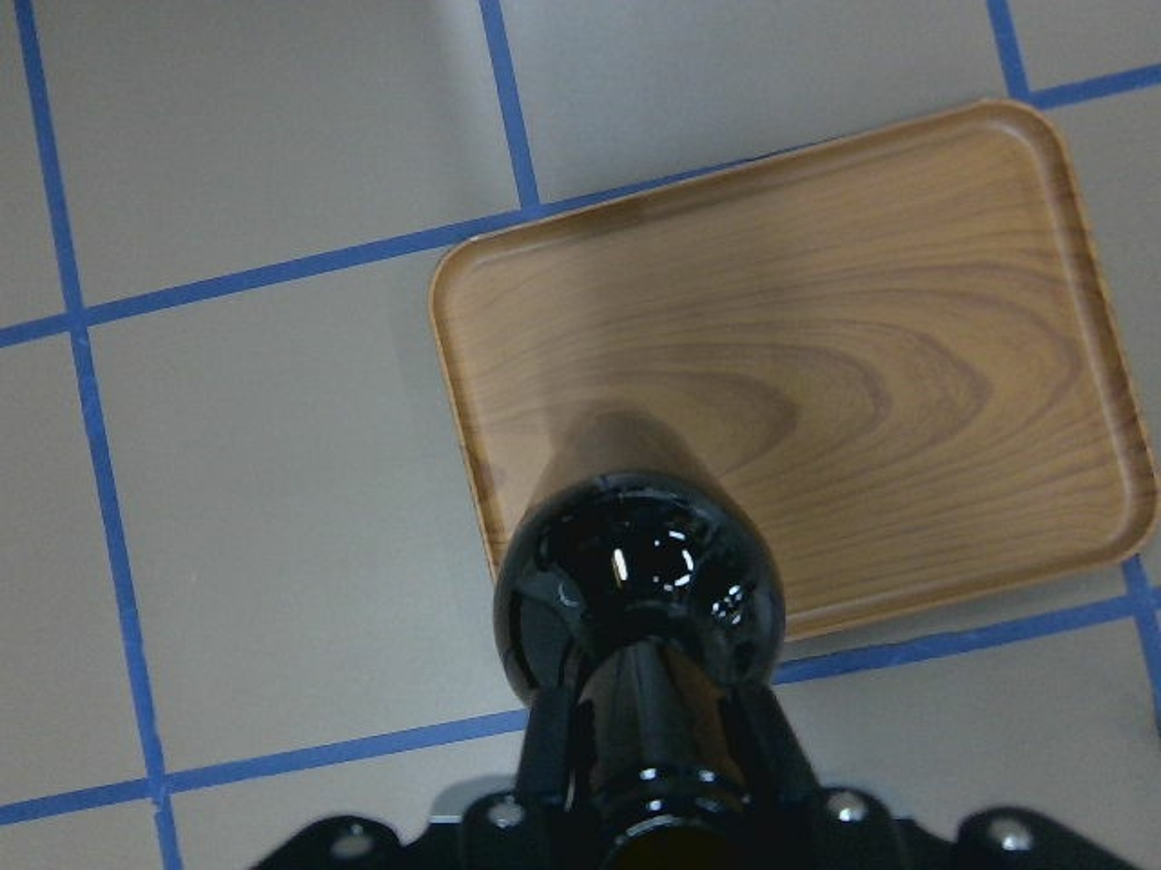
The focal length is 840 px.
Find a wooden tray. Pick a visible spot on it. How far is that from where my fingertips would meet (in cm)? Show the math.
Where the fingertips would meet: pixel (650, 738), depth: about 16.0 cm
Wooden tray: pixel (860, 325), depth: about 40.4 cm
Ahead = object depth - fingertip depth = 40.4 - 16.0 = 24.4 cm
Right of the fingertips: about 11.9 cm
Down from the fingertips: about -11.1 cm
Total distance = sqrt(ahead^2 + right^2 + down^2) = sqrt(24.4^2 + 11.9^2 + (-11.1)^2) = 29.3 cm
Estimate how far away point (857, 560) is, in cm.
39.9
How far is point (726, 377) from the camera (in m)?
0.407
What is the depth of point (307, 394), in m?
0.421
